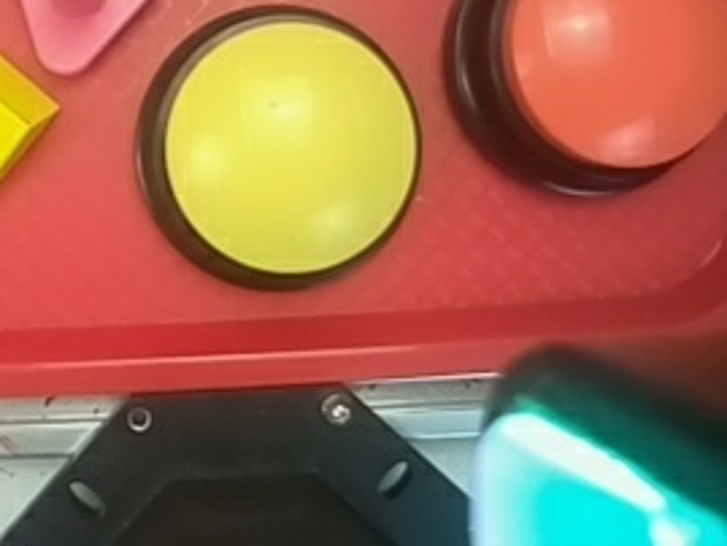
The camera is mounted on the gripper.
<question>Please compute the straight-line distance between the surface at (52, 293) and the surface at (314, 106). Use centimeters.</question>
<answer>9.9cm</answer>
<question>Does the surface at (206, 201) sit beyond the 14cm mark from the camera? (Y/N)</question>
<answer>Y</answer>
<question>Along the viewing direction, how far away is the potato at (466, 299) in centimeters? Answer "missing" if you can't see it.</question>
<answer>missing</answer>
